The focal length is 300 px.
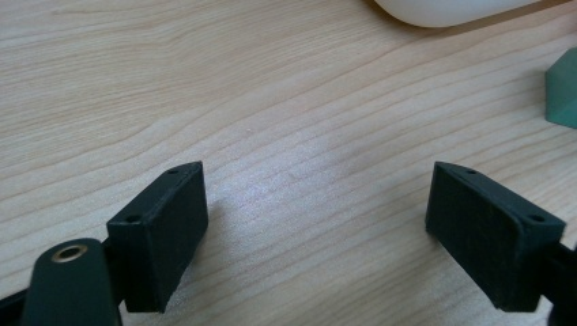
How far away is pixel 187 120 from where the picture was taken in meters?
0.124

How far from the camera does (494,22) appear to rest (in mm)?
154

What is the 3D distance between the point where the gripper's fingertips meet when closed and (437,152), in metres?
0.050

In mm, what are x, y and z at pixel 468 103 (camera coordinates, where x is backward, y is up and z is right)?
(-128, 26, 78)

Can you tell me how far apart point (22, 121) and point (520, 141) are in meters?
0.206

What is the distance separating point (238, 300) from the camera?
0.297ft

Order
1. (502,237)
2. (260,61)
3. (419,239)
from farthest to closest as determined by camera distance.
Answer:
(260,61)
(419,239)
(502,237)

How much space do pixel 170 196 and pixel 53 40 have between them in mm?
141

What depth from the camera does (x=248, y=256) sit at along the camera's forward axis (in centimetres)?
9.7

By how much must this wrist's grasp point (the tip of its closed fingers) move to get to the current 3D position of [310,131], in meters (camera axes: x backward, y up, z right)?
(-0.007, 0.021, -0.001)

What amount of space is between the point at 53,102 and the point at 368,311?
0.495ft

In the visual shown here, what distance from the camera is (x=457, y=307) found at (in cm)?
9.0

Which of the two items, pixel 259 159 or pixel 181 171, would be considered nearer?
pixel 181 171

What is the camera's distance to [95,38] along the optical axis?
14.8 centimetres

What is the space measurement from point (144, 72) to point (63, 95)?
36 mm

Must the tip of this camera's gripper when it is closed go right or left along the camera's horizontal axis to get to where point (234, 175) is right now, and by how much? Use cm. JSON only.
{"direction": "left", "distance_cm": 3.0}

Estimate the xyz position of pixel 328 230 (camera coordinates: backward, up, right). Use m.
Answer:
(-0.101, -0.023, 0.014)

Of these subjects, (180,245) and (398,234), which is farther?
(398,234)

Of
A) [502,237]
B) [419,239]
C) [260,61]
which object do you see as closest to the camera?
[502,237]

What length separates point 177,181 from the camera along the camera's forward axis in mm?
72

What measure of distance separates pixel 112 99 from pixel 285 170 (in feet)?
0.275

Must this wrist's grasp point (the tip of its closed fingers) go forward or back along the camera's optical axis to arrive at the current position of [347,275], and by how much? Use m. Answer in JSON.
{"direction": "back", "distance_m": 0.019}

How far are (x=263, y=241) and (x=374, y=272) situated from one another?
38 millimetres

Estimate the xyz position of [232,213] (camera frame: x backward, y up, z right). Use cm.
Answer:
(-10.4, -1.8, -2.0)

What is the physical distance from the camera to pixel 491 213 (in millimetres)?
64

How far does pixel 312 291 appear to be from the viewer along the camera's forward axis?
0.301ft

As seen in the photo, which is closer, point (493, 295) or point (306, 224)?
point (493, 295)
